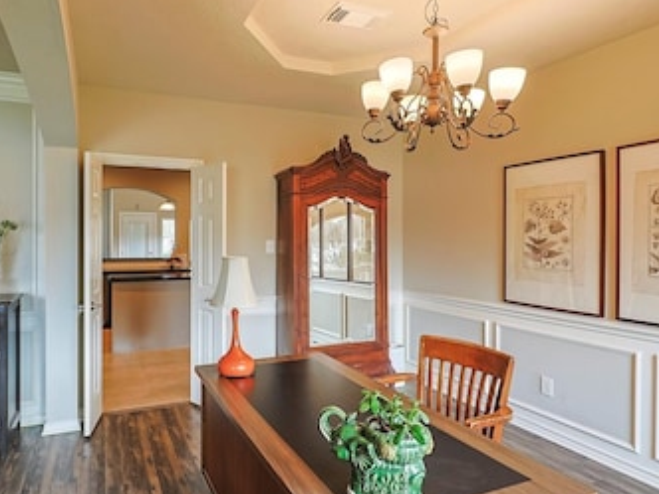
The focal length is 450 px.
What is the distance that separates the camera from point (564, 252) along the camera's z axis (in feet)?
10.9

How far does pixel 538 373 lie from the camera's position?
3.49m

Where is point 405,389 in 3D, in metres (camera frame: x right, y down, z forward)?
(0.66, 1.35, 4.42)

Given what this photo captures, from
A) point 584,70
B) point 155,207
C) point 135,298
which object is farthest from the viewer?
point 155,207

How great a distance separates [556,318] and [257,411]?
2454 mm

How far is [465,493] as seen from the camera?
125 centimetres

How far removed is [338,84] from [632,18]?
1767mm

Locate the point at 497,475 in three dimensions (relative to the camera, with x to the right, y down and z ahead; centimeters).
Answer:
(45, 65, 136)

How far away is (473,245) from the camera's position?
3972 mm

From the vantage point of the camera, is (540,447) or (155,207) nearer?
(540,447)

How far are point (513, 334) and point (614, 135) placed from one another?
151 centimetres

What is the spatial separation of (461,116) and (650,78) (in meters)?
1.54

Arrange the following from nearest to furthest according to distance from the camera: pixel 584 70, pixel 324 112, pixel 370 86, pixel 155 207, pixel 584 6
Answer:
pixel 370 86 → pixel 584 6 → pixel 584 70 → pixel 324 112 → pixel 155 207

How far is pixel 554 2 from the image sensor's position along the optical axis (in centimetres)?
254

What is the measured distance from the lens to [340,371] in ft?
7.51

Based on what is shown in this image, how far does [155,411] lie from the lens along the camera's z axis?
3.52 metres

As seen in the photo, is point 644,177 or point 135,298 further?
point 135,298

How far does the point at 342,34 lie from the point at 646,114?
6.06 feet

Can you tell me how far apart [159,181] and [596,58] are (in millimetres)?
5016

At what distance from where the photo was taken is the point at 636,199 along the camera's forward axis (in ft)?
9.77

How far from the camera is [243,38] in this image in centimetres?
265

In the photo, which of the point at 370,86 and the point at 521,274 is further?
the point at 521,274

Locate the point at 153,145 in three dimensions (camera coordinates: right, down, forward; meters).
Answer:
(-1.47, -0.83, 3.50)
